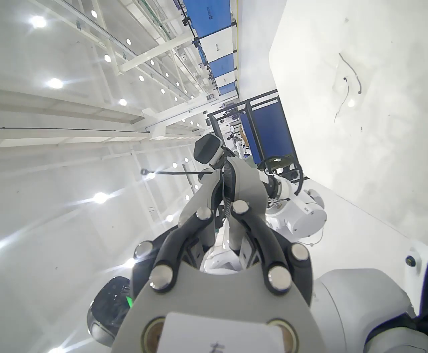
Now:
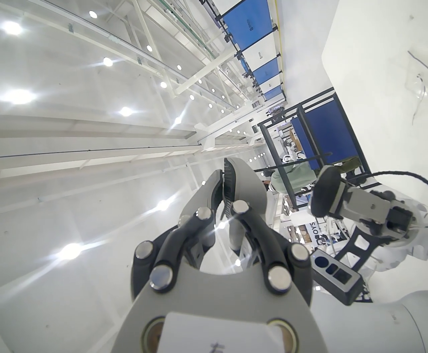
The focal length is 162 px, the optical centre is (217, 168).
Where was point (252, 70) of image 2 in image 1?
[209, 61]
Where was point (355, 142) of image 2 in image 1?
[290, 142]
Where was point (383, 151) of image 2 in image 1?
[311, 149]
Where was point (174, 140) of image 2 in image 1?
[118, 124]
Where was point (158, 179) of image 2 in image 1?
[97, 167]
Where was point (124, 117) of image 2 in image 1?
[53, 90]
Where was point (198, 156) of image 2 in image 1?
[145, 145]
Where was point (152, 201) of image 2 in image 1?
[86, 193]
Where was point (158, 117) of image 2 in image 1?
[99, 94]
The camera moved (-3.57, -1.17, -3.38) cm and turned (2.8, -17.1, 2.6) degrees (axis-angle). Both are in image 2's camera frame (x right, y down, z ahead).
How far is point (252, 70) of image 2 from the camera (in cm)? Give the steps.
In image 1: (209, 61)
Lens distortion: small
Corrected for the turn = (209, 61) rotated by (-2.8, 17.1, -2.6) degrees = (253, 69)
Parallax in x = 253 − 252 = 1 px, too small to triangulate
Depth by eye ≈ 485.9 cm
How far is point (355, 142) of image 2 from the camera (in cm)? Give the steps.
In image 1: (290, 142)
Lens distortion: small
Corrected for the turn = (290, 142) rotated by (-2.8, 17.1, -2.6) degrees = (357, 140)
Parallax in x = 357 − 355 = 2 px, too small to triangulate
Depth by eye ≈ 147.6 cm
